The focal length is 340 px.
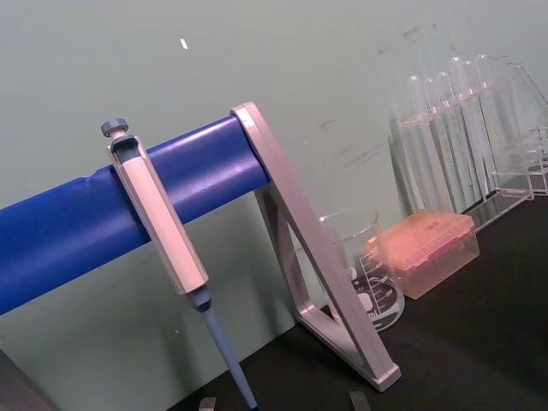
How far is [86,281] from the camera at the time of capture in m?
0.350

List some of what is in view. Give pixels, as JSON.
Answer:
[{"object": "pink box", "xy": [428, 253]}]

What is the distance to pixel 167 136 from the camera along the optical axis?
1.215 feet

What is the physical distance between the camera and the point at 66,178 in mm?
335
